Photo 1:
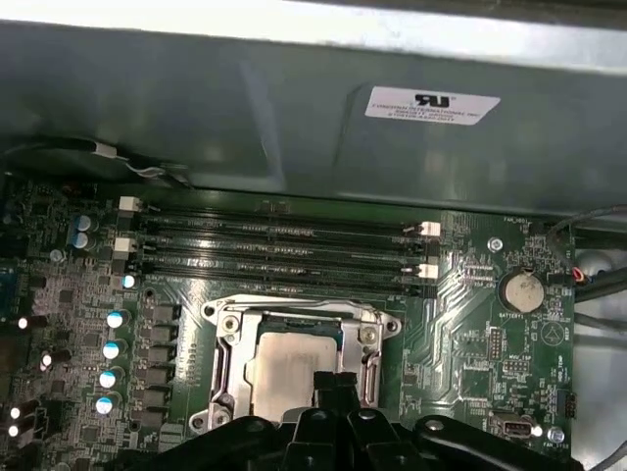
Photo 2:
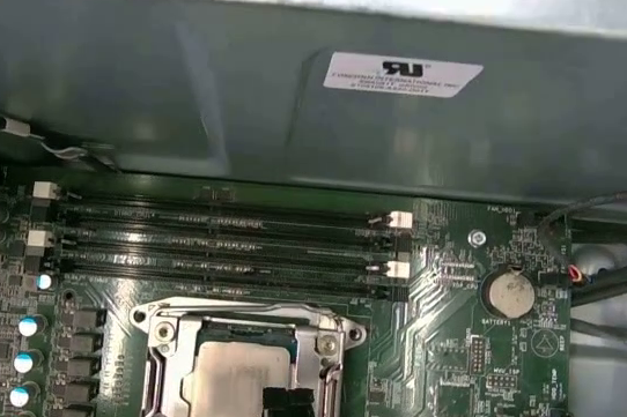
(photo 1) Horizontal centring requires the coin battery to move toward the left.
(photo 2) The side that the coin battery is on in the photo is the right.
